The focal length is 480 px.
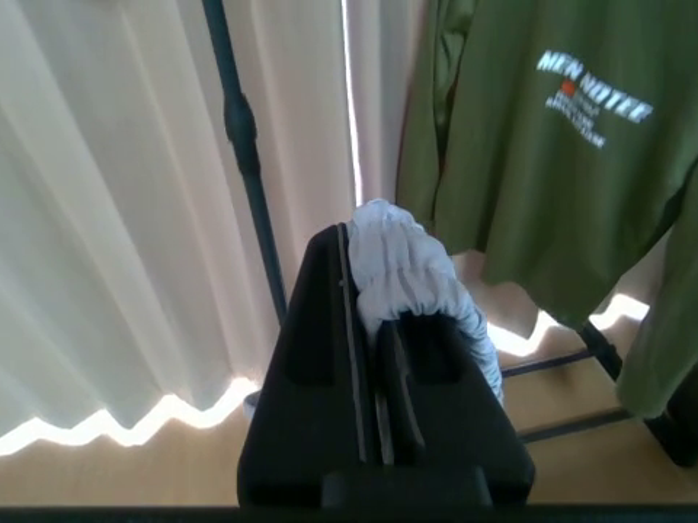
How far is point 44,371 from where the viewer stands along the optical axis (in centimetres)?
100.0

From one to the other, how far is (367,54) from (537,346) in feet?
2.947

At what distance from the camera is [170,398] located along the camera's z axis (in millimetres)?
1196

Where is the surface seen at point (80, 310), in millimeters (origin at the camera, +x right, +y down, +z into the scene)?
(-554, 101, 932)

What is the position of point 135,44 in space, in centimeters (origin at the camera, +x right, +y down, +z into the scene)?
(-30.7, -31.3, 65.5)

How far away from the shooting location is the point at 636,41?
0.586 meters

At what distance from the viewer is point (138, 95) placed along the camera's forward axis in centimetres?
70.1

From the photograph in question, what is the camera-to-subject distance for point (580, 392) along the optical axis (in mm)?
1180

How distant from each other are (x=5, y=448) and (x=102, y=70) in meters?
1.025

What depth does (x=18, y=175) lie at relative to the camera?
0.725 m

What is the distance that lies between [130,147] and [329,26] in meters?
0.372

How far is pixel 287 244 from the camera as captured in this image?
946 mm

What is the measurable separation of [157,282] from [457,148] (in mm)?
634

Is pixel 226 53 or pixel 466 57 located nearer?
pixel 226 53

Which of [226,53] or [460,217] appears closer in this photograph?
[226,53]

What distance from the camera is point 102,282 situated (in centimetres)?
91.5

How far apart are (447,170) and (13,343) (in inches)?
36.58

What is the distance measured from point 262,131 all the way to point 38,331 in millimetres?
629

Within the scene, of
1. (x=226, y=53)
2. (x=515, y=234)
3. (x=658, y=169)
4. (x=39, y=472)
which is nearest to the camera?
(x=226, y=53)

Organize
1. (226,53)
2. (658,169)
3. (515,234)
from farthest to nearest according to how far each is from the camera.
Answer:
(515,234) → (658,169) → (226,53)

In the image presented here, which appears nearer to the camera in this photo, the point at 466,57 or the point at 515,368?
the point at 466,57

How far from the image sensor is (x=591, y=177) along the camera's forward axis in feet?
2.321

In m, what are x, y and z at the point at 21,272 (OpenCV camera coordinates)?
(-0.608, 0.020, 0.827)
